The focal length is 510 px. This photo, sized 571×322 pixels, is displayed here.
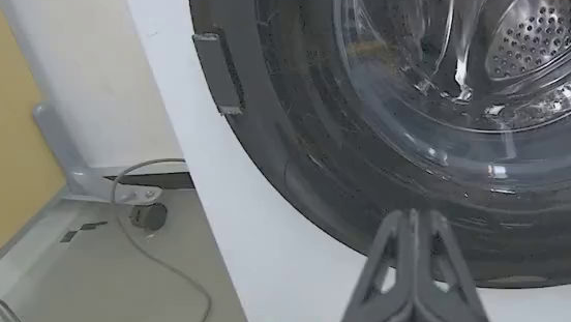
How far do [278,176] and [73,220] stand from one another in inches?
34.66

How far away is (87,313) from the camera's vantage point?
37.23 inches

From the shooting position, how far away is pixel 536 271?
0.422 m

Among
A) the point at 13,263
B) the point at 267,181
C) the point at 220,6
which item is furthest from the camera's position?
the point at 13,263

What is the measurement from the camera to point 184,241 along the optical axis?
1.050 meters

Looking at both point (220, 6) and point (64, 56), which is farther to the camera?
point (64, 56)

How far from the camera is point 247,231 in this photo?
1.713ft

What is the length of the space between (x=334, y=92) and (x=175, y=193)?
2.793 ft

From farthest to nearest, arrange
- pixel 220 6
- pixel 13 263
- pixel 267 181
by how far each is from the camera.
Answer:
pixel 13 263 > pixel 267 181 > pixel 220 6

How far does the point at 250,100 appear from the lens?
40.9 cm

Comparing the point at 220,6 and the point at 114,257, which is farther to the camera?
the point at 114,257

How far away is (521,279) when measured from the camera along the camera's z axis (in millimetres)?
431

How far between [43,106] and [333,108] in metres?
0.839

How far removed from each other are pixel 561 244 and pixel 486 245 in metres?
0.067

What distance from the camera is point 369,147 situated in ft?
1.428

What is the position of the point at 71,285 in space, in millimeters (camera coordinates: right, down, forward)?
(-377, 229, 1024)

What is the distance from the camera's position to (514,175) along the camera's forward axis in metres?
0.439

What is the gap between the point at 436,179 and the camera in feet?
1.454

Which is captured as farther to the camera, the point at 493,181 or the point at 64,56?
the point at 64,56

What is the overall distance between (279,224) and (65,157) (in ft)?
2.522

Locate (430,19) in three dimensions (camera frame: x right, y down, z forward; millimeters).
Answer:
(117, -118, 413)

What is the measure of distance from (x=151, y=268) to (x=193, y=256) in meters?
0.077

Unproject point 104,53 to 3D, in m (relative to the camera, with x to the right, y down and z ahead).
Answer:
(-0.327, -0.197, 1.075)
